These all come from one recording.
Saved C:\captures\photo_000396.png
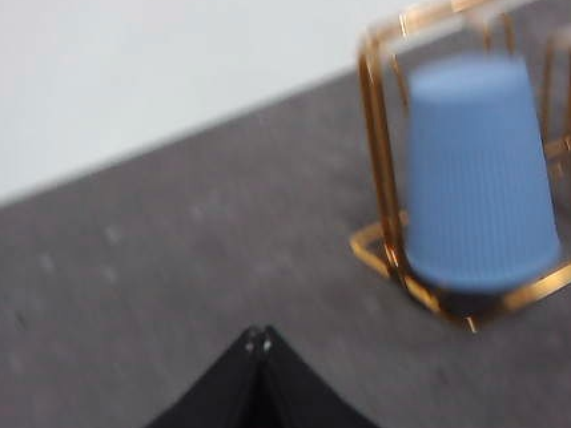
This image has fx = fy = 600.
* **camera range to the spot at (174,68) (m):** 0.73
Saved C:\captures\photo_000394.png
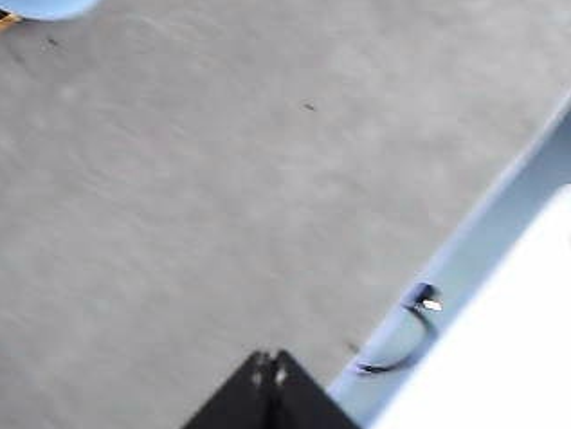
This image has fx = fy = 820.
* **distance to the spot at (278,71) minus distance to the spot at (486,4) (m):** -0.12
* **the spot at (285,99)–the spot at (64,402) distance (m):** 0.24
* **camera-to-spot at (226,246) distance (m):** 0.47
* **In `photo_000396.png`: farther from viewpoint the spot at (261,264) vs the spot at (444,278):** spot at (261,264)
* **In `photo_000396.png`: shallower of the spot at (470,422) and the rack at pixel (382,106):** spot at (470,422)
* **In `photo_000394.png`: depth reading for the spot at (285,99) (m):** 0.54
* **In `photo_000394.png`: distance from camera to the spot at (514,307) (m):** 0.53
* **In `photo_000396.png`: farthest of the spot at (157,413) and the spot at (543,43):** spot at (543,43)
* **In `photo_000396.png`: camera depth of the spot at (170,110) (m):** 0.75
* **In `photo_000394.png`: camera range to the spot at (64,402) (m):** 0.40
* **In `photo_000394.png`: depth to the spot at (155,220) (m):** 0.46
